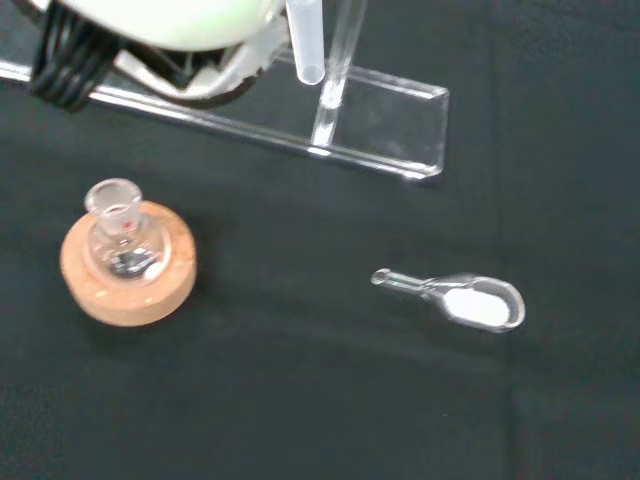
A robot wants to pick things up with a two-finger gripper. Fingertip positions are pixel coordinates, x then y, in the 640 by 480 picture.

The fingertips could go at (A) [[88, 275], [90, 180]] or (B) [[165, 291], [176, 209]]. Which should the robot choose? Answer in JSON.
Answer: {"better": "A", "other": "misses"}

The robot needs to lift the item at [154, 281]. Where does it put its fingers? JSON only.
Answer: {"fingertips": [[59, 225], [172, 205]]}

